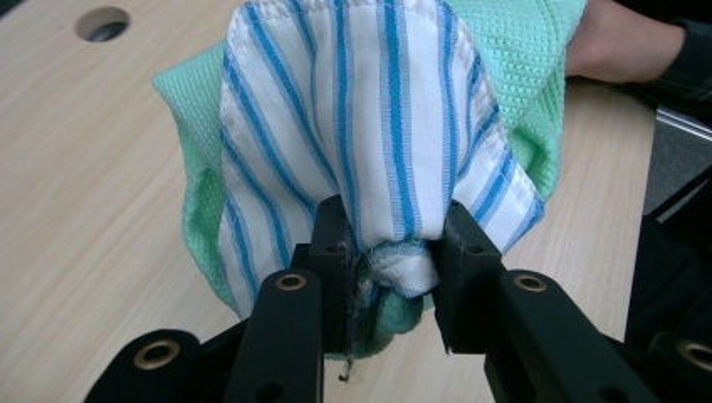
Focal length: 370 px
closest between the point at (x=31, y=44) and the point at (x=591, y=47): The point at (x=591, y=47).
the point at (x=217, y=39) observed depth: 34.8cm.
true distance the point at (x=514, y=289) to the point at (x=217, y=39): 36.6cm.
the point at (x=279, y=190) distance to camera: 10.9cm.
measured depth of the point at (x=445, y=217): 9.0cm.
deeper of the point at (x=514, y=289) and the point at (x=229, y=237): The point at (x=229, y=237).
